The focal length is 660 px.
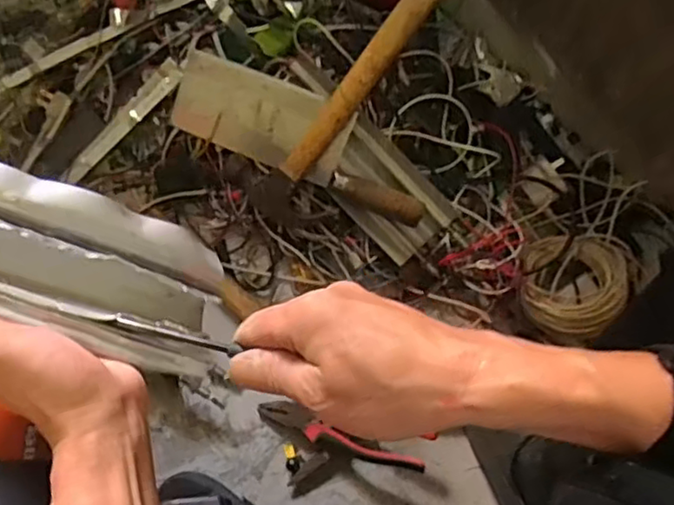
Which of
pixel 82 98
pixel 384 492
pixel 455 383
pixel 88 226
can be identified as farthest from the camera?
pixel 82 98

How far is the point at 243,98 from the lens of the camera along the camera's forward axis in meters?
0.82

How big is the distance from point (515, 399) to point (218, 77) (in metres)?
0.63

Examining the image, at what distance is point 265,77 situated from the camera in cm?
82.3

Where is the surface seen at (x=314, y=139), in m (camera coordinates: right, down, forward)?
(-0.030, -0.131, 0.797)

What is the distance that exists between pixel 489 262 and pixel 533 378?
482mm

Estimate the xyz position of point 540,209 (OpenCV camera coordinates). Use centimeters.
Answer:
(23.3, -4.7, 83.1)

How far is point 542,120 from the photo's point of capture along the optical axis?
0.90 m

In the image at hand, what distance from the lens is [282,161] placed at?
810mm

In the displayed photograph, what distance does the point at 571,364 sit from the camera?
30.8cm

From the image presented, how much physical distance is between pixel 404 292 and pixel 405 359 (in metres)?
0.48

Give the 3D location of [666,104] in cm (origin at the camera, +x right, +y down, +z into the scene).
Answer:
(31.3, -14.0, 71.1)

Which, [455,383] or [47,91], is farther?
[47,91]

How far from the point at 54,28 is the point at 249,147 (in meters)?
0.32

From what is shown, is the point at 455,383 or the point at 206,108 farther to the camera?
the point at 206,108

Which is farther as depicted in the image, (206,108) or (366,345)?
(206,108)

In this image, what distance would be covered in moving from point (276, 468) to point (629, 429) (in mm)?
515

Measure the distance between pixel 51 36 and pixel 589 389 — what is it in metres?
0.81

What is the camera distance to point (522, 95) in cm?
89.7

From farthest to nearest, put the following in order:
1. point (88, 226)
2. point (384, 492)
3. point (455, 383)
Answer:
point (384, 492) > point (88, 226) > point (455, 383)

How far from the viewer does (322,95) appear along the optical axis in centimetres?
83.3

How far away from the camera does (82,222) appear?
387 millimetres

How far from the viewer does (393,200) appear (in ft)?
2.61
